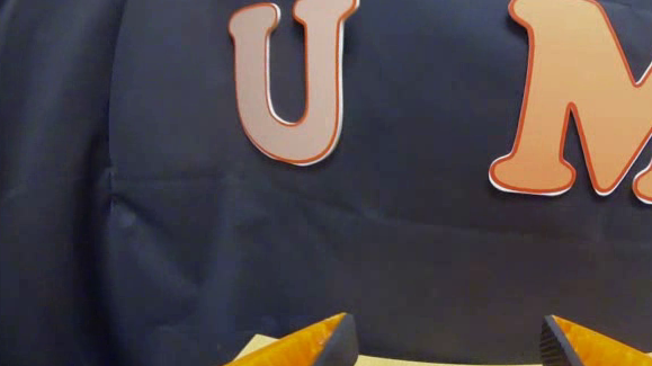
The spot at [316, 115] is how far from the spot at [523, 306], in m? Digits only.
0.492
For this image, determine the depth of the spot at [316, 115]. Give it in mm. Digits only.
571
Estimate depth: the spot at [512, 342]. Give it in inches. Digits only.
20.5
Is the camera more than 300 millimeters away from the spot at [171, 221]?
yes
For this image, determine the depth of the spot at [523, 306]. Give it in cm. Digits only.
49.6
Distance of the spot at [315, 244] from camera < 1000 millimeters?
yes
